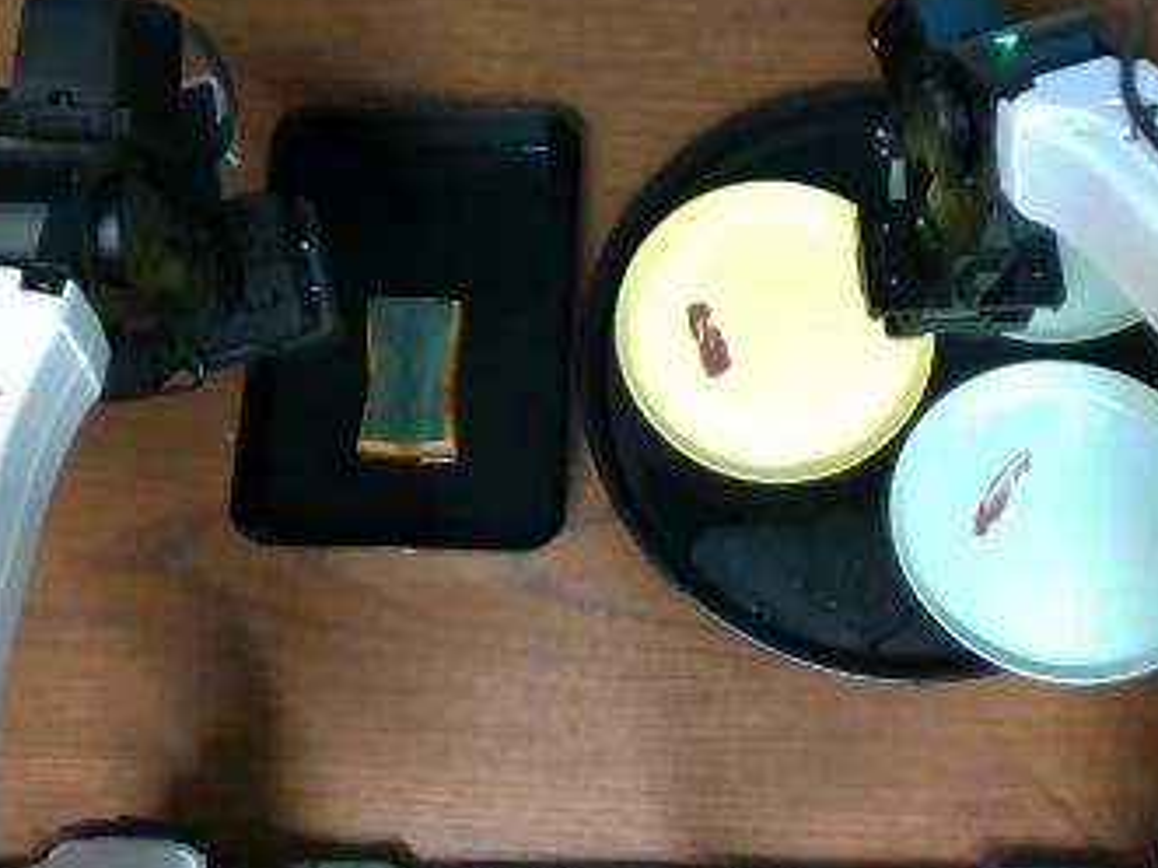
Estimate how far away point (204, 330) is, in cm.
67.4
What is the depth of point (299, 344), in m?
0.706
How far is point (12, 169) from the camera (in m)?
0.522
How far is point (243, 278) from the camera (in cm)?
69.2
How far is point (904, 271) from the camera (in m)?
0.829
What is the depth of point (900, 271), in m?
0.829
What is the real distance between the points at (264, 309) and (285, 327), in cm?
1.2
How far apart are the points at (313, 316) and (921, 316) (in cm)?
31.7
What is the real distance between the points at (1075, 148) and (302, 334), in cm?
32.8
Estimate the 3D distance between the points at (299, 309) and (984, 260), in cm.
33.3
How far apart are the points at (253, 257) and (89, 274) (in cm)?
17.7
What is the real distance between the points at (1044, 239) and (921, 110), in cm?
18.1
